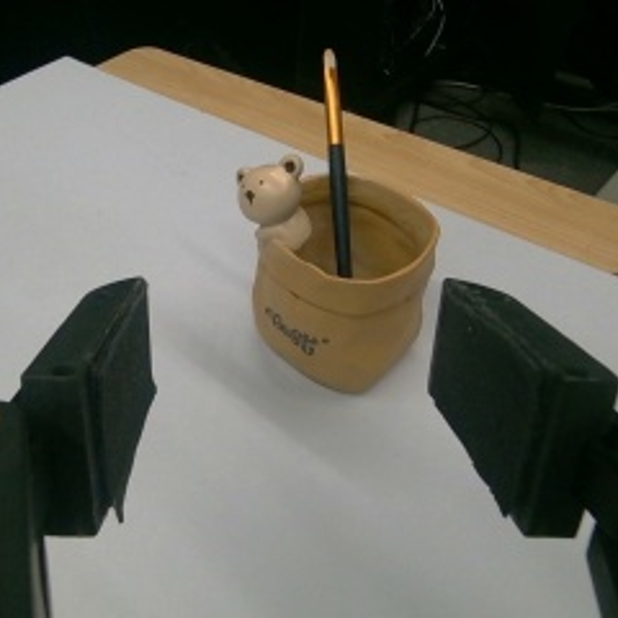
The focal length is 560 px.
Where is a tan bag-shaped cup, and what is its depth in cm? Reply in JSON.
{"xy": [338, 325], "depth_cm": 23.7}
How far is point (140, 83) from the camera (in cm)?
56.7
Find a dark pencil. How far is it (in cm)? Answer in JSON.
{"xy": [338, 176], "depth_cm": 25.2}
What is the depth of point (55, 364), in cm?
7.4
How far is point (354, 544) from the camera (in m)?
0.23
